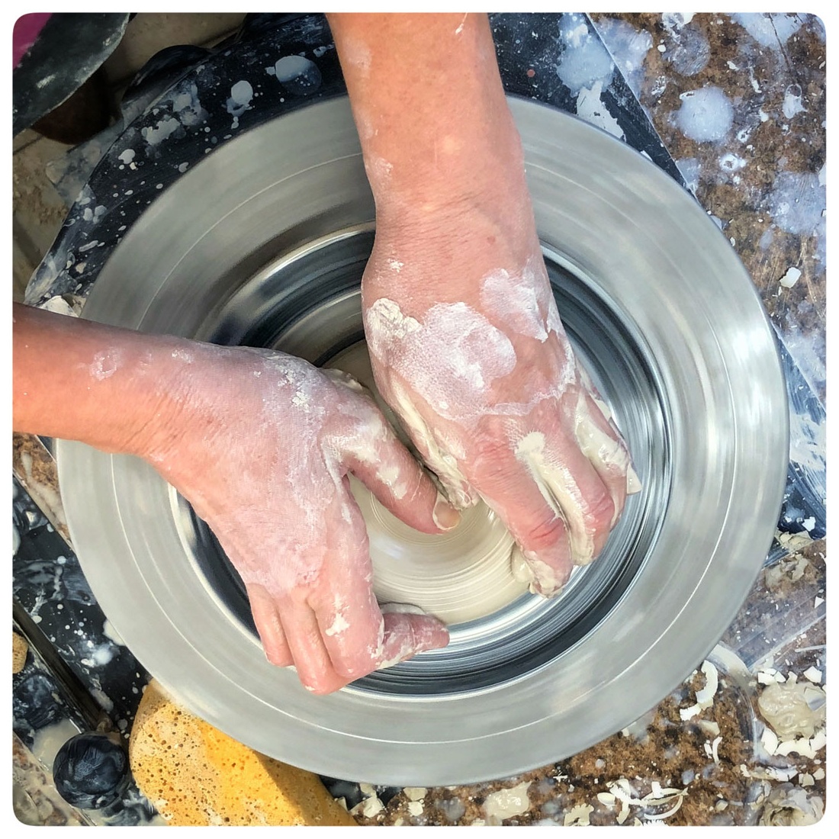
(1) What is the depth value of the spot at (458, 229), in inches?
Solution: About 16.2 inches from the camera.
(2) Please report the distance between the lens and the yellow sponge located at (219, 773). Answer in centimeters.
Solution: About 52.4 centimeters.
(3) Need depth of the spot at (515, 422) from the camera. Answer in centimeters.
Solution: It's 42.6 centimeters away.
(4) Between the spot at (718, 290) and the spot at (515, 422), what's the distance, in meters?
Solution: About 0.108 meters.
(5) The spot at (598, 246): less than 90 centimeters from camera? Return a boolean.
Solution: true
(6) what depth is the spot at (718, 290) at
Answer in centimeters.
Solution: Looks like 45.6 centimeters.
